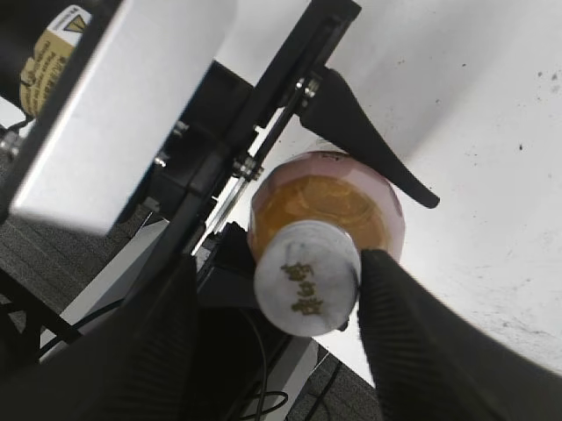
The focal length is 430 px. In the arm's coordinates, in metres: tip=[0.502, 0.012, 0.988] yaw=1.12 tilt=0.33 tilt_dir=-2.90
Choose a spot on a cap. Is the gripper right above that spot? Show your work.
Cap: at (307, 277)
Spot straight below the gripper: (279, 283)
Error right in the picture ≈ 0.008 m
Error up in the picture ≈ 0.002 m
Picture right, in the arm's axes = (cos(yaw), sin(yaw)) = (cos(1.12), sin(1.12)) = (0.436, 0.900)
Picture up, in the arm's axes = (-sin(yaw), cos(yaw)) = (-0.900, 0.436)
Move = error right · picture right + error up · picture up = 0.008 · (0.436, 0.900) + 0.002 · (-0.900, 0.436) = (0.002, 0.008) m
Target = tip + move = (0.502, 0.012) + (0.002, 0.008) = (0.504, 0.020) m
Length of the move = √(0.002² + 0.008²) = 0.008 m
Lined up (within 0.02 m)? 0.008 < 0.02, so yes
